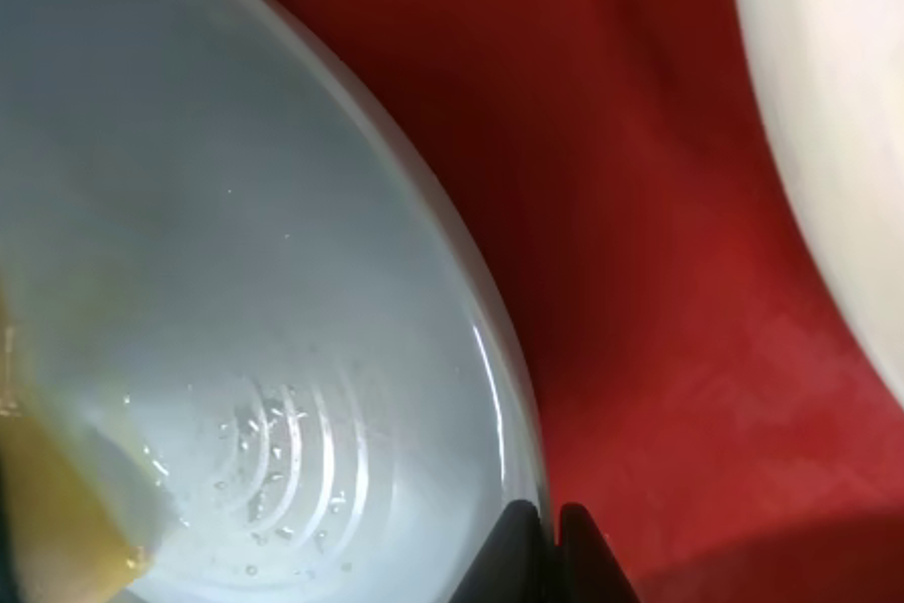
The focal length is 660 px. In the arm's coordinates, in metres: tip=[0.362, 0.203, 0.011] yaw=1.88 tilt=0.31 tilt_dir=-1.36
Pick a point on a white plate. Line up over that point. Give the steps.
White plate: at (263, 338)
Spot straight below the gripper: (574, 463)
Error right in the image ≈ -0.056 m
Error up in the image ≈ 0.016 m
Image right, in the arm's axes = (cos(yaw), sin(yaw)) = (cos(1.88), sin(1.88)) = (-0.304, 0.953)
Image up, in the arm's axes = (-sin(yaw), cos(yaw)) = (-0.953, -0.304)
Move = error right · image right + error up · image up = -0.056 · (-0.304, 0.953) + 0.016 · (-0.953, -0.304) = (0.002, -0.058) m
Target = tip + move = (0.362, 0.203) + (0.002, -0.058) = (0.364, 0.145) m
Length of the move = √(0.002² + (-0.058)²) = 0.058 m
Already lined up (within 0.02 m)? 0.058 ≥ 0.02, so no
